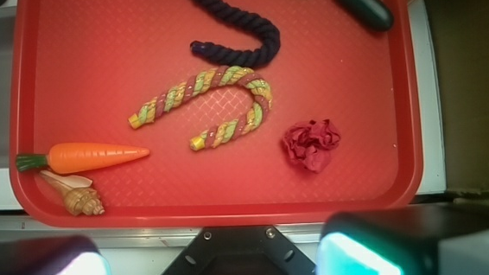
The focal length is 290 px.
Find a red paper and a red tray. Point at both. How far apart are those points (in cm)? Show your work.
Red paper: pixel (310, 146), depth ≈ 29.7 cm
Red tray: pixel (28, 72), depth ≈ 29.9 cm
Offset in the image plane ≈ 31.4 cm
Depth offset = 29.9 - 29.7 = 0.2 cm
Total distance = sqrt(offset in the image plane^2 + depth offset^2) = sqrt(31.4^2 + 0.2^2) = 31.4 cm
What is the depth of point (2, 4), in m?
0.317
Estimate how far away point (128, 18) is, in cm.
31.1
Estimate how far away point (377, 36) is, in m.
0.318
